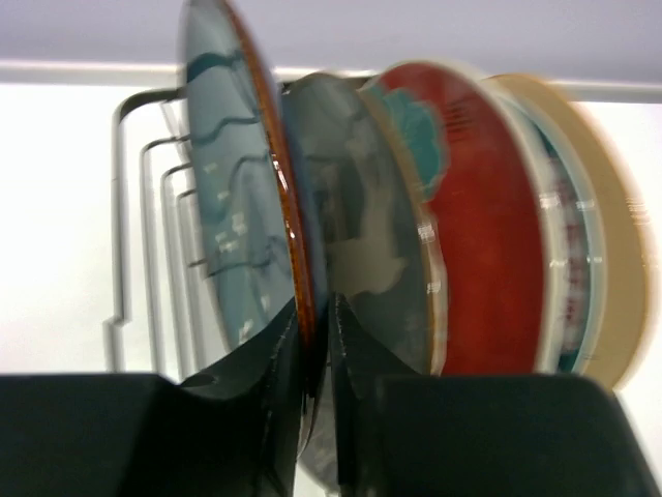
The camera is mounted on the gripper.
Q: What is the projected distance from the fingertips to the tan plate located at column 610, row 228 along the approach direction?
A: approx. 3.1 cm
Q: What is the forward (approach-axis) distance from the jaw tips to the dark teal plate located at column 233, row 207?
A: approx. 7.2 cm
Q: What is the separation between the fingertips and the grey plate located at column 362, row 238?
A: approx. 3.1 cm
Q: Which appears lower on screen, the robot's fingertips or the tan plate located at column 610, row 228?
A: the robot's fingertips
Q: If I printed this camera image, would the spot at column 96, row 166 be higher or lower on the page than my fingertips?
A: higher
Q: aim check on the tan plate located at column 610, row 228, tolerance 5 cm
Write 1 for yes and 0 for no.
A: 0
